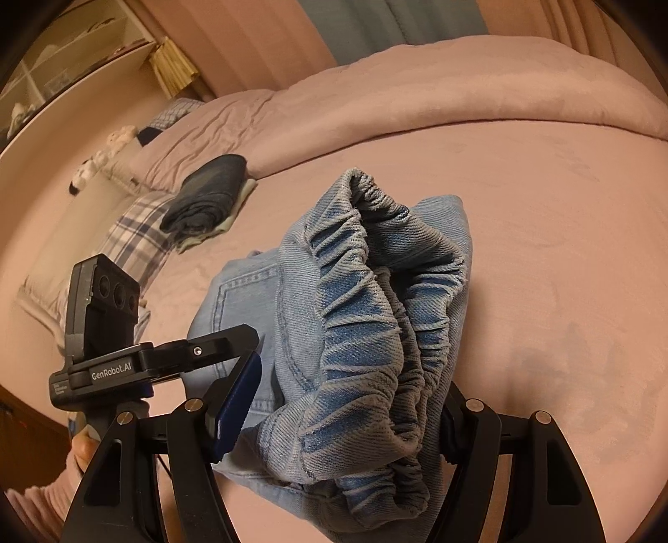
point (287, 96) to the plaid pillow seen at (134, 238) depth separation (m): 0.214
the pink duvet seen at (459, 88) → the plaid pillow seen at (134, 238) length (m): 0.795
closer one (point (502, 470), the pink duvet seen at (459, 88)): point (502, 470)
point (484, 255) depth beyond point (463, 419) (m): 0.113
